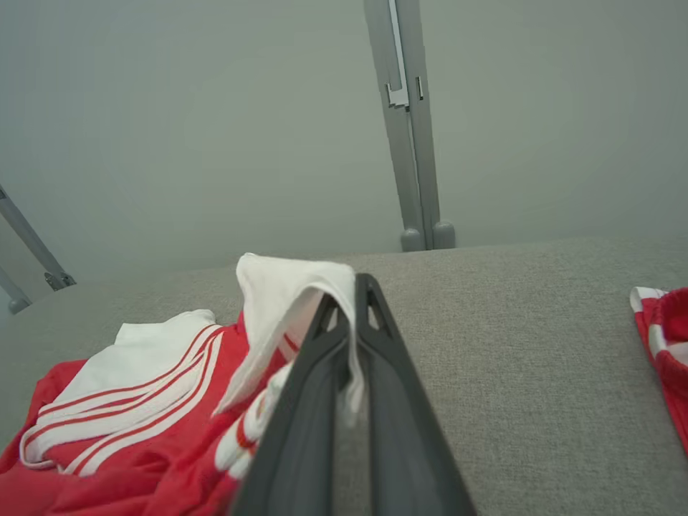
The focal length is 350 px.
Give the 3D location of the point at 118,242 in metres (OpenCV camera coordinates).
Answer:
(-0.495, -0.034, 0.765)

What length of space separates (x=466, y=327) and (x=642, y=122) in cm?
44.2

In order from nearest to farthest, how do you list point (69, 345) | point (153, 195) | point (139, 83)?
point (69, 345) < point (139, 83) < point (153, 195)

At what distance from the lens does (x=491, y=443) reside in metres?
0.19

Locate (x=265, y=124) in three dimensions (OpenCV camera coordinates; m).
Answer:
(-0.126, -0.216, 0.566)

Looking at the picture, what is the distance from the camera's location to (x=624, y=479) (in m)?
0.16

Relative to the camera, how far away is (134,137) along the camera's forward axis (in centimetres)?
61.2

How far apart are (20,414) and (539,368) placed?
413 mm

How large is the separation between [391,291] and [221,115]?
1.429ft

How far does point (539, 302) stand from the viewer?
265 mm

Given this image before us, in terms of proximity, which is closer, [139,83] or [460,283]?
[460,283]

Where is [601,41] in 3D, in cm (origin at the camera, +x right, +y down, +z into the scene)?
(32.0, -26.9, 42.6)

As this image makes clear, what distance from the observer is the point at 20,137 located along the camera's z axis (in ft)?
2.12

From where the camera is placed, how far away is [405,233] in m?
0.64

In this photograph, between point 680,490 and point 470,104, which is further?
point 470,104

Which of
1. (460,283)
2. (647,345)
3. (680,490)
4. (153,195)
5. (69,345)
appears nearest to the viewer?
(680,490)

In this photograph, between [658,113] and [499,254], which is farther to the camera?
[658,113]

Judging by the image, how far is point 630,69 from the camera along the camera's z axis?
1.423ft

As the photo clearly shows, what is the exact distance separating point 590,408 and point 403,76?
1.513 feet

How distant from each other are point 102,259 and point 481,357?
868 mm

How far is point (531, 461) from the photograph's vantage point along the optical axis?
177 mm

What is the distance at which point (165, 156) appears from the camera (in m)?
0.62

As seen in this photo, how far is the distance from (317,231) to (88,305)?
37.5 cm
